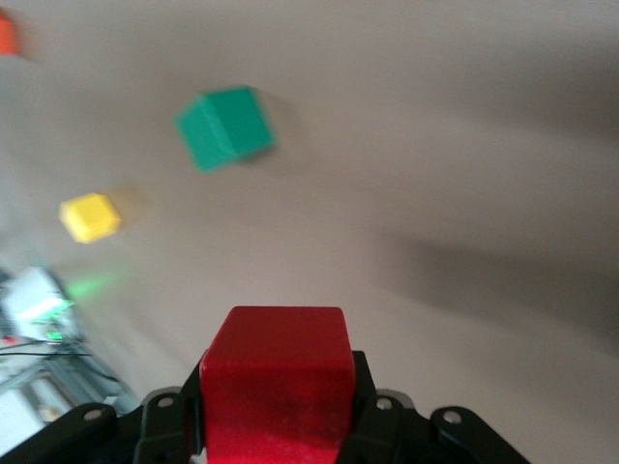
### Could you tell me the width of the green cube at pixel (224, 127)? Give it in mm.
67 mm

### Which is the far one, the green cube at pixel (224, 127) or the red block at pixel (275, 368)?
the green cube

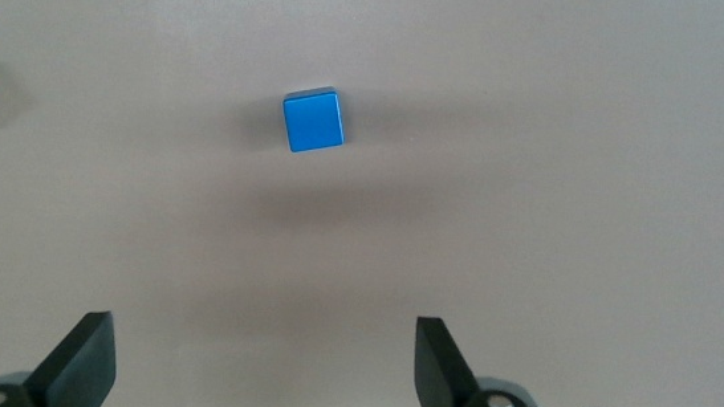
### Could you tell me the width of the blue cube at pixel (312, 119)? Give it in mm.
51 mm

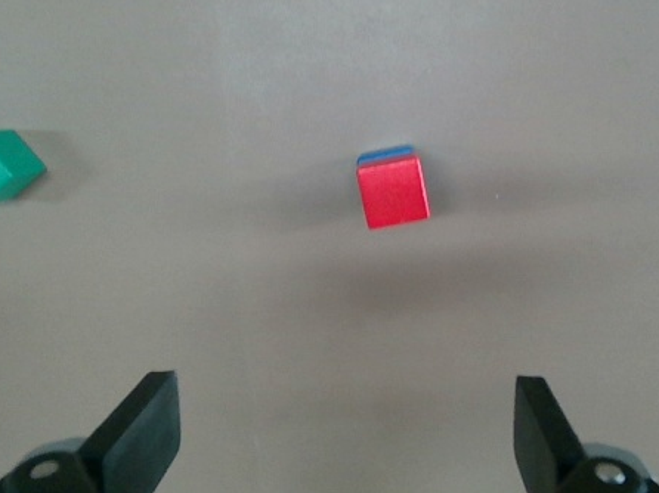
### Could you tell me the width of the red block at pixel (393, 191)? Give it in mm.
50 mm

